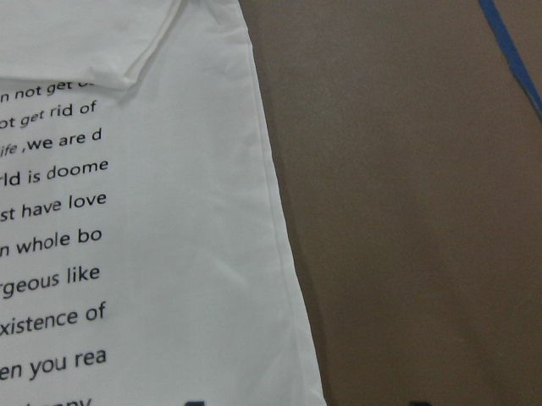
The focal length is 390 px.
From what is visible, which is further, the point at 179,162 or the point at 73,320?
the point at 179,162

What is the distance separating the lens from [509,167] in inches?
8.92

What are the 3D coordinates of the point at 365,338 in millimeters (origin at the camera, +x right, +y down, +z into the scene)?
(48, 70, 200)

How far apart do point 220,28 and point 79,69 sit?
0.099m

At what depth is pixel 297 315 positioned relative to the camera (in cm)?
20.4

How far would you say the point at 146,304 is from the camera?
212 mm

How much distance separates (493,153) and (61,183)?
10.24 inches

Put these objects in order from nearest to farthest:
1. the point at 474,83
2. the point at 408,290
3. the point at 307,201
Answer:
the point at 408,290, the point at 307,201, the point at 474,83

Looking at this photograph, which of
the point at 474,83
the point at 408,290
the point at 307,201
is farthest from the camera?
the point at 474,83

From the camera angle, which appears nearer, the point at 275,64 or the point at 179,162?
the point at 179,162

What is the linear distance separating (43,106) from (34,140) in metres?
0.025

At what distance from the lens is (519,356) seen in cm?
19.2

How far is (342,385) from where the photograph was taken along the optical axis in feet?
0.633

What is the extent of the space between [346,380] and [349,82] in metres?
0.178

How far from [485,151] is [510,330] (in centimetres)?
10.1

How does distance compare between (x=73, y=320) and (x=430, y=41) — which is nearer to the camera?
(x=73, y=320)

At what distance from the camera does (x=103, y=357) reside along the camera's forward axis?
0.204m

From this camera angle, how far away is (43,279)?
0.220 meters

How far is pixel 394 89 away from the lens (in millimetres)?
251

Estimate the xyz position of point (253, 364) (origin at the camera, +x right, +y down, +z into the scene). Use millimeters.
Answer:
(-9, 82, 197)

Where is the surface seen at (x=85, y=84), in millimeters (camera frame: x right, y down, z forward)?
(-124, -78, 260)

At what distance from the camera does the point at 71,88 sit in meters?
0.262

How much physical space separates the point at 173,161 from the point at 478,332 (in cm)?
19.2
